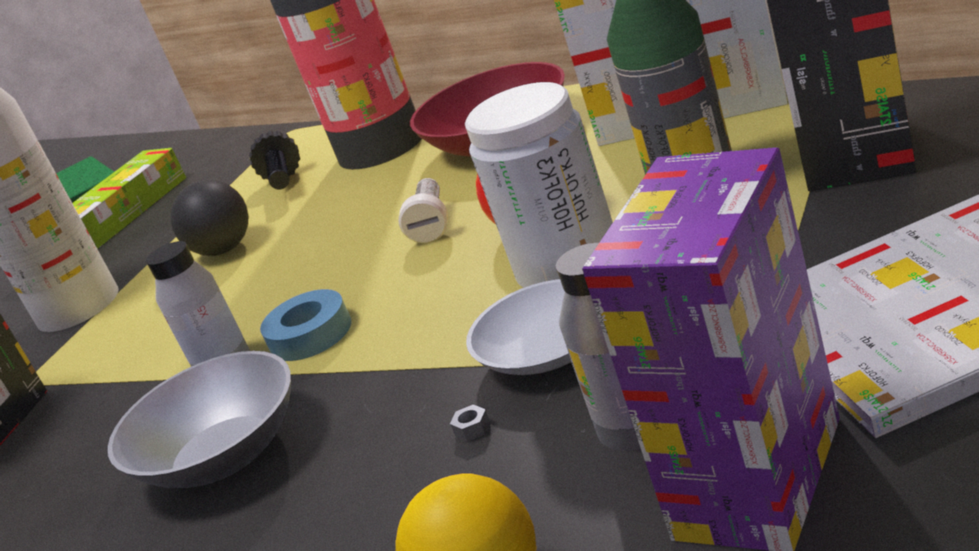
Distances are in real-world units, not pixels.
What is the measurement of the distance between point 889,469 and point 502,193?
0.309 metres

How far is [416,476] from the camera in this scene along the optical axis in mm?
685

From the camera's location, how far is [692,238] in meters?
0.492

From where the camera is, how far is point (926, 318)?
637mm

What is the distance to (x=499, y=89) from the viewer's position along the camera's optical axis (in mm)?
1118

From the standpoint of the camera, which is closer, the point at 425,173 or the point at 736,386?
the point at 736,386

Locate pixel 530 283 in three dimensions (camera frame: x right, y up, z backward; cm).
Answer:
(2.8, -0.5, -80.8)

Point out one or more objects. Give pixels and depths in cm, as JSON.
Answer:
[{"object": "bowl", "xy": [522, 331], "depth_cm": 77.3}, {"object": "jar", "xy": [538, 177], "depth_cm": 75.9}]

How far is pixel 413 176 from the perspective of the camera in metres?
1.067

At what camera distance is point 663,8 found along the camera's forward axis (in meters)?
0.800

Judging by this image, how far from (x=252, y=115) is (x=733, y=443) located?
1410mm

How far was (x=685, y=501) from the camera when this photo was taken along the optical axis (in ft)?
1.819

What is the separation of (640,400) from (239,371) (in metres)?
0.361

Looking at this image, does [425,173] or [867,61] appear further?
[425,173]

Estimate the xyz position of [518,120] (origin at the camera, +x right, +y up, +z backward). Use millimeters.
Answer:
(19, 97, -751)

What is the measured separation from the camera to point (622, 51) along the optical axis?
0.814 metres

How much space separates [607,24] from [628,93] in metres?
0.124

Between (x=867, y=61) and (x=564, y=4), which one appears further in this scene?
(x=564, y=4)
